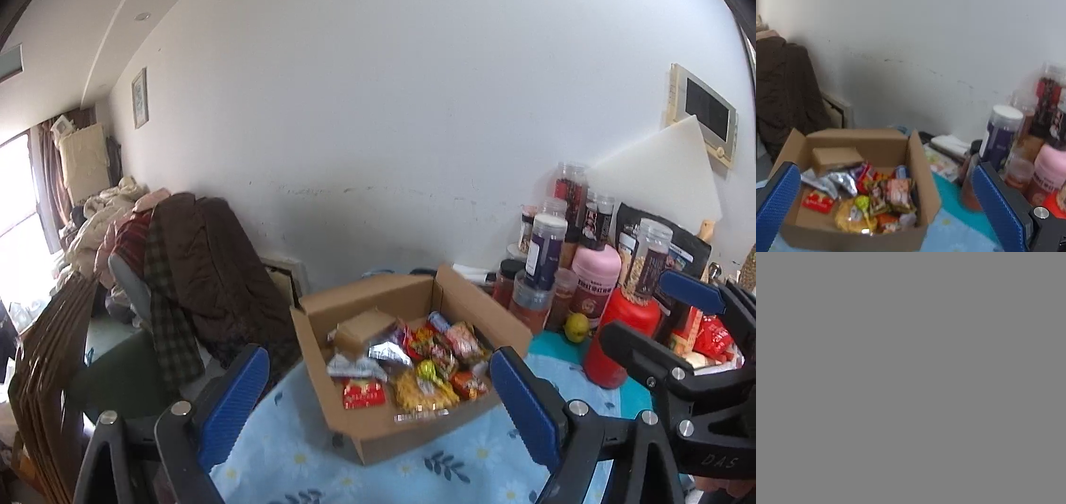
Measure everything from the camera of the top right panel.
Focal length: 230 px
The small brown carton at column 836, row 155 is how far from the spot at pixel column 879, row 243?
About 19.6cm
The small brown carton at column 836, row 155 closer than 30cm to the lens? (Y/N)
N
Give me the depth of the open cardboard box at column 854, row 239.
About 30.3cm
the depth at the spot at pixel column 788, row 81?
About 84.8cm
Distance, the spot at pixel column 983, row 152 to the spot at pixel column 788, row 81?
About 81.7cm
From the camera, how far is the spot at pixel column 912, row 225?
About 40.3cm
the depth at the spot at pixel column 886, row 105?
About 87.0cm
